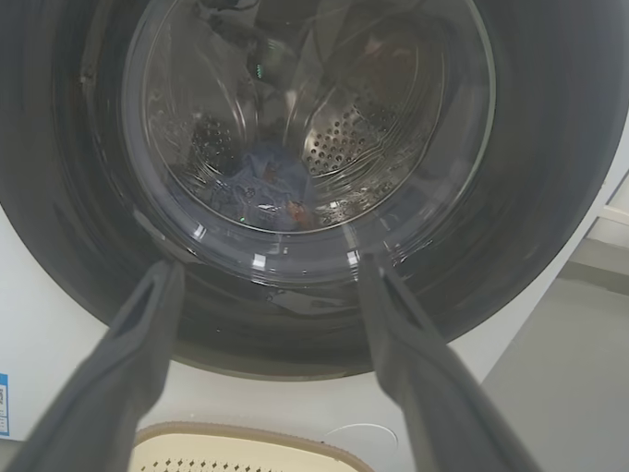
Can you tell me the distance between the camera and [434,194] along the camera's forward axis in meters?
0.40

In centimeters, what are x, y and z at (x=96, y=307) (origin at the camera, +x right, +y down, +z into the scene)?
(-18.1, 6.0, 36.8)

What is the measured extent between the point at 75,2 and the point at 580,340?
1223mm

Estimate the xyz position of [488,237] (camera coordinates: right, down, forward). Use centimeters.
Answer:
(14.8, 0.1, 39.6)

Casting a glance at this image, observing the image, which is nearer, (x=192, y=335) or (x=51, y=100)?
(x=51, y=100)

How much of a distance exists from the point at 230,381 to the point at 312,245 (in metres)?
0.17

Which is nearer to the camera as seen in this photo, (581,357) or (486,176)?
(486,176)

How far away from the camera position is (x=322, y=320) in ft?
1.37

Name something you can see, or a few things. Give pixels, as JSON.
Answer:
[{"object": "steel drum", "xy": [357, 142]}]

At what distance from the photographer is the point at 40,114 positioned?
0.29 metres

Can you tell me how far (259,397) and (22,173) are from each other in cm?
33.0

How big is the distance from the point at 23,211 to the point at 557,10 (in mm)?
401

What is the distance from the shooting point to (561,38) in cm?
30.5

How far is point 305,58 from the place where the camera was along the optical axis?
35.5 centimetres

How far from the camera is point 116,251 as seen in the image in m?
0.35

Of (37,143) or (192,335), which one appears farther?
(192,335)

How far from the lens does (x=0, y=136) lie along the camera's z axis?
28.0 cm

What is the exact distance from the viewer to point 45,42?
26.3 cm
